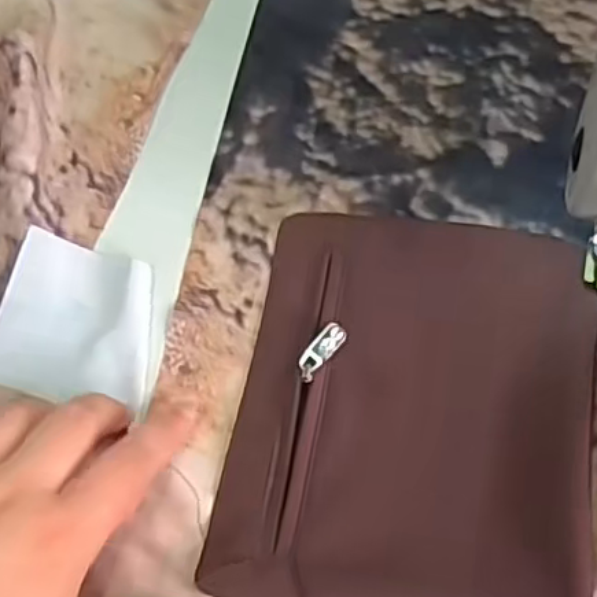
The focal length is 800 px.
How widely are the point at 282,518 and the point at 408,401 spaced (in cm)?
7.2

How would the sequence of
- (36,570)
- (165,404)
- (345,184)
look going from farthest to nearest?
(345,184), (165,404), (36,570)

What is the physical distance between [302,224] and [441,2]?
0.557 ft

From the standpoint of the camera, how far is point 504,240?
37.8 centimetres

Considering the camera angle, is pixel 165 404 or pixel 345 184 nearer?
pixel 165 404

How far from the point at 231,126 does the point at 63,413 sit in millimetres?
190

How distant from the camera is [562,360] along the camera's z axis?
332 millimetres

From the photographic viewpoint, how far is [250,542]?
12.54 inches

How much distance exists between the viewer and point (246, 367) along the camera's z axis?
0.37m

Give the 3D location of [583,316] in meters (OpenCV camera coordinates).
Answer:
(0.125, 0.008, 0.347)

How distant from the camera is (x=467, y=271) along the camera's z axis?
368mm

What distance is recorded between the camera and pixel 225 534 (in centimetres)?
32.2

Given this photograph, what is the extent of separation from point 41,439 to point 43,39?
0.853ft

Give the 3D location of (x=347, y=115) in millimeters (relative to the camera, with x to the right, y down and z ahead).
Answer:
(26, -97, 429)

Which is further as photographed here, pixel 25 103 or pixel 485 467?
pixel 25 103

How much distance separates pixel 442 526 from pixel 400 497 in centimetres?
2.0

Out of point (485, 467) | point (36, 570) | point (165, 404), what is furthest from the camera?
point (165, 404)

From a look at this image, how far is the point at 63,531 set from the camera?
0.28 metres

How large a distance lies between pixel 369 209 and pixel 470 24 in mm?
139

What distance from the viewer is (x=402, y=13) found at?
0.46 m

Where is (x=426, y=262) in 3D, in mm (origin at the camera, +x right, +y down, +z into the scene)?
(60, -17, 374)

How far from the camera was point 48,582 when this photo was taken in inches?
10.50

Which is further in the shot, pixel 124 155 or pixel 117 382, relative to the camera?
pixel 124 155
